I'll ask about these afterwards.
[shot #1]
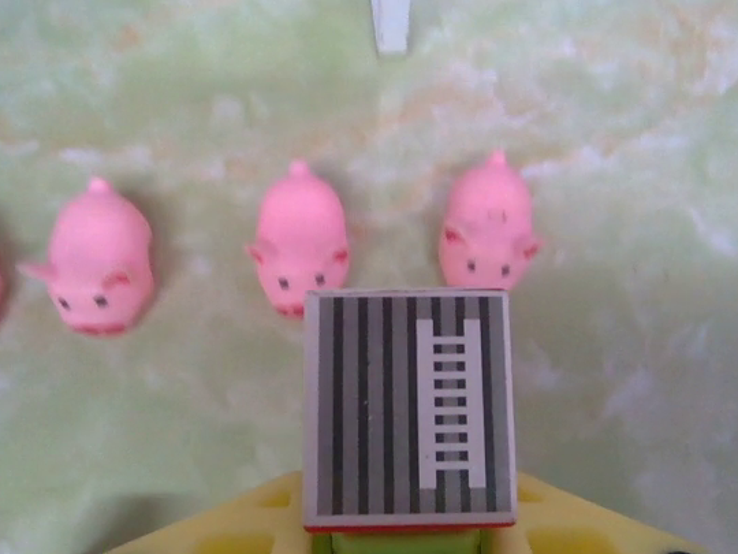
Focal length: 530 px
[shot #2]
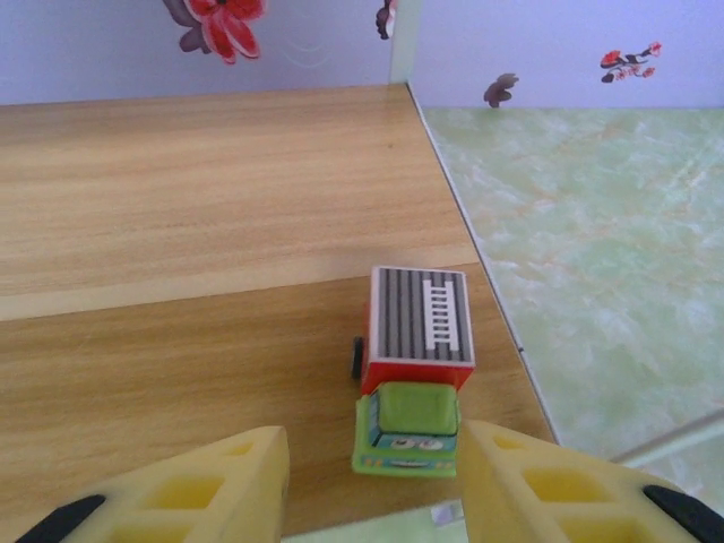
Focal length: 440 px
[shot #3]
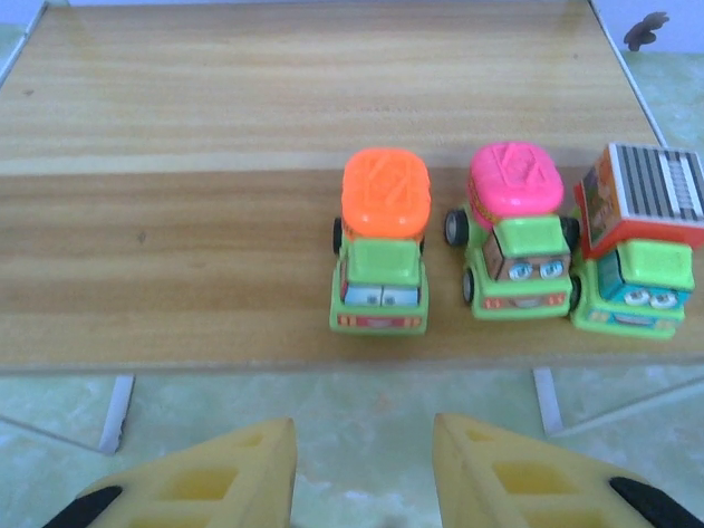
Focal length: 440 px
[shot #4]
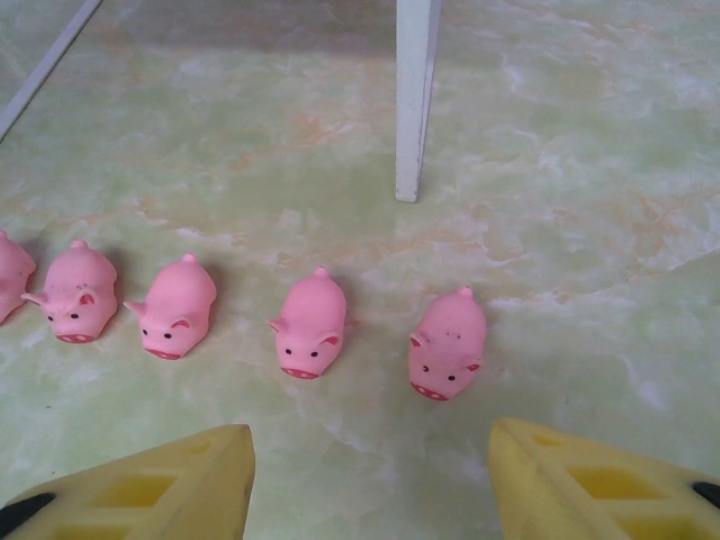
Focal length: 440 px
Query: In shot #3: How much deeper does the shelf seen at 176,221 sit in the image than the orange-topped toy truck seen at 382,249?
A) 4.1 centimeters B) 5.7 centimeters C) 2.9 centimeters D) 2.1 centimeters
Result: A)
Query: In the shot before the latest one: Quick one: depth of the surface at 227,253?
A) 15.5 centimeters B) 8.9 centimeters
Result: A)
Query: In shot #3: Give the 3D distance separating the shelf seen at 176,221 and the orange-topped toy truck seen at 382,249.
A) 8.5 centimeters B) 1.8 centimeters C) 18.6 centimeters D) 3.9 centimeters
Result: A)
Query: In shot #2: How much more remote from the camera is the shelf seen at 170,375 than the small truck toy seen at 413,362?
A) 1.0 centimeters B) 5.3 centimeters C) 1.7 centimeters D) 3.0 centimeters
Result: D)
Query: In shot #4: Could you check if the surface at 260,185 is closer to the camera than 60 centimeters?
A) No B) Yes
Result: B)
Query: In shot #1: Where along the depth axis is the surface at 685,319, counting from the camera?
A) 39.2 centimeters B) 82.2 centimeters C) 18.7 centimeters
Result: C)
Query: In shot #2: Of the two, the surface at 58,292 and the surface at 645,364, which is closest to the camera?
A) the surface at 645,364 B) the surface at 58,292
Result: B)
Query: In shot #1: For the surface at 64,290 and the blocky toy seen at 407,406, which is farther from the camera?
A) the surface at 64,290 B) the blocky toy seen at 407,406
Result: A)
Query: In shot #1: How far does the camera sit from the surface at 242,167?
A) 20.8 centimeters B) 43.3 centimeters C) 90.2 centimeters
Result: A)
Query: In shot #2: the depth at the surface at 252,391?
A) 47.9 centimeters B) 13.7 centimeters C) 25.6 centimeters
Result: B)
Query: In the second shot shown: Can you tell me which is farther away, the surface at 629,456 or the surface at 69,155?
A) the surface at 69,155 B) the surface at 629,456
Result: B)
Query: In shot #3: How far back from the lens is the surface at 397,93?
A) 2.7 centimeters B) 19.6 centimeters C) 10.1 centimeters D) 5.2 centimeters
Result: B)
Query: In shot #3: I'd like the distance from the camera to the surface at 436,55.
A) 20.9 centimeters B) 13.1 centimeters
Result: A)
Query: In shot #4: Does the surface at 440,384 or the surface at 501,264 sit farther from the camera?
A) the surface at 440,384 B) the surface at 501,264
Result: B)
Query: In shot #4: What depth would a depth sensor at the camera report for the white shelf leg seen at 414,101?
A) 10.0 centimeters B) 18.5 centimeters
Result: B)
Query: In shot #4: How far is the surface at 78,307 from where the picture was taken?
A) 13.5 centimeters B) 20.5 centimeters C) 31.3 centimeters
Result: B)
